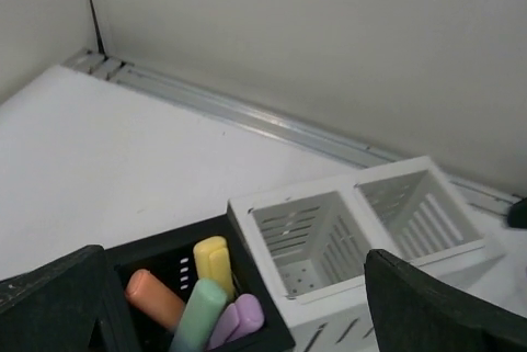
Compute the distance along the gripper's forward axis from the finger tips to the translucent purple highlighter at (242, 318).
2.9 centimetres
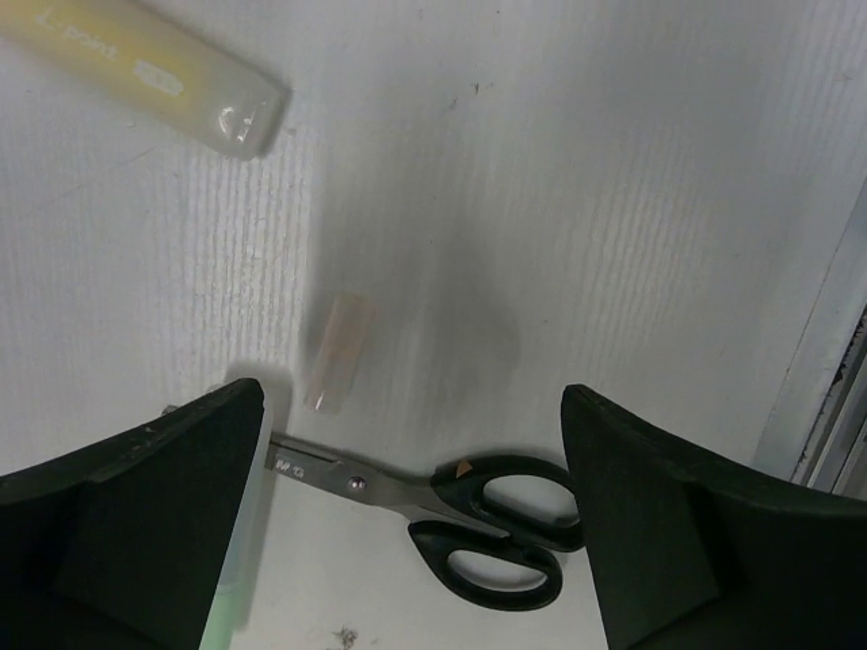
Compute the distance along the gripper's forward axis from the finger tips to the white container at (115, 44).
6.0 centimetres
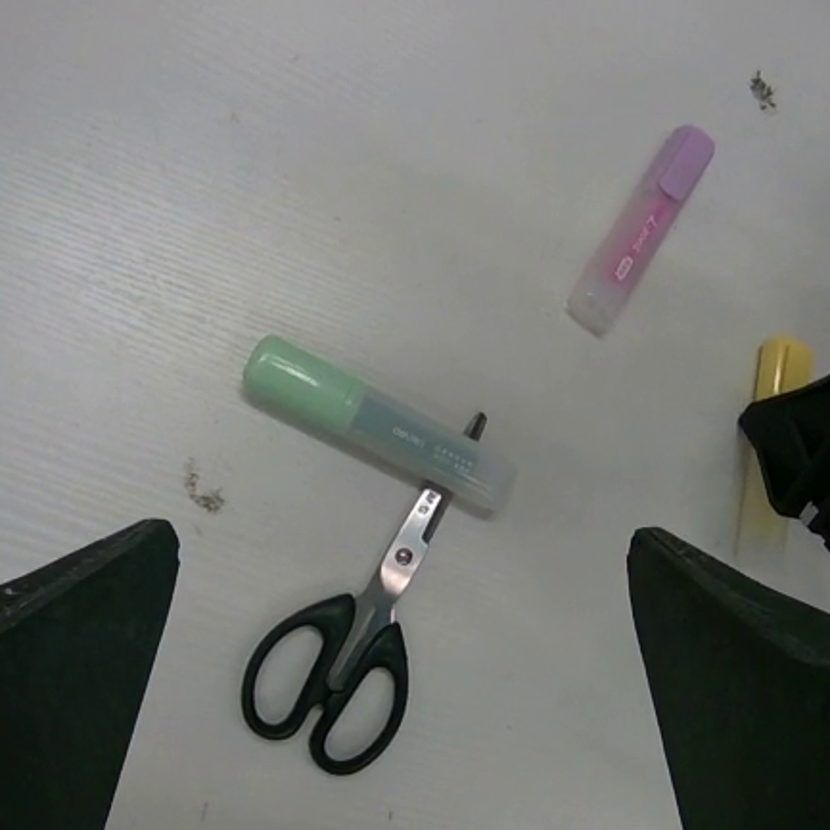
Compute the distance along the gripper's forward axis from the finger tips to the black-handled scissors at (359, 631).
5.2 centimetres
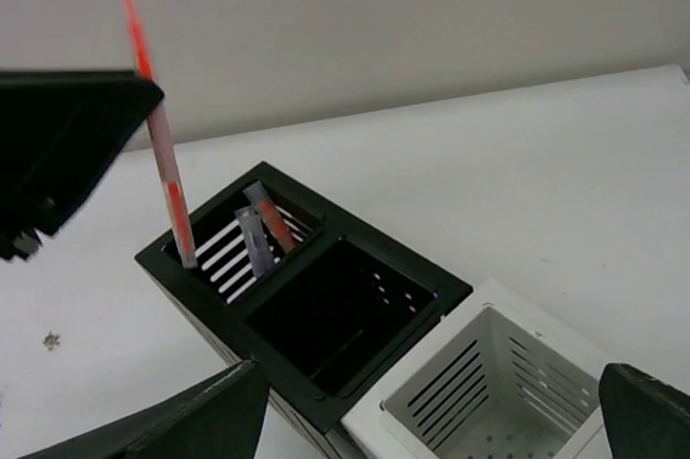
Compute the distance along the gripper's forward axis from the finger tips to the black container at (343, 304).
15.1 centimetres
